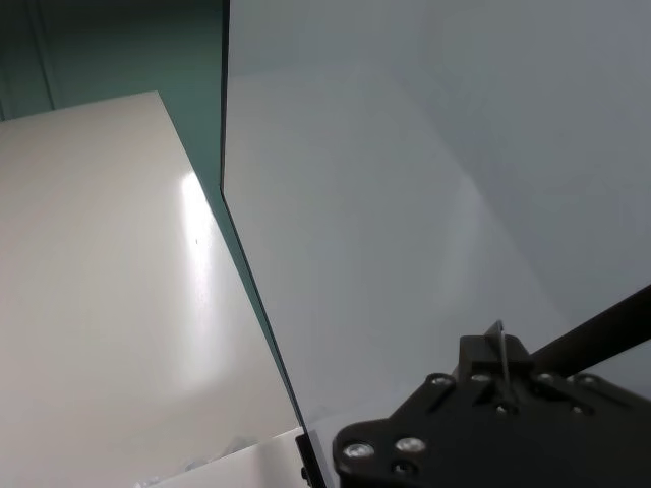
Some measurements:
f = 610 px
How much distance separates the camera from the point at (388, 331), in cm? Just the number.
44.6
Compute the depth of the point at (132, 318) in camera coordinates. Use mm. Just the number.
1327
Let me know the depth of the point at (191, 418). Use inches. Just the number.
47.3
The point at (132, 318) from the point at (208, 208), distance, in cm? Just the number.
35.6
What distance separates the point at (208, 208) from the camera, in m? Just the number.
1.551
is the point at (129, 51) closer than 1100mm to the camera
nope
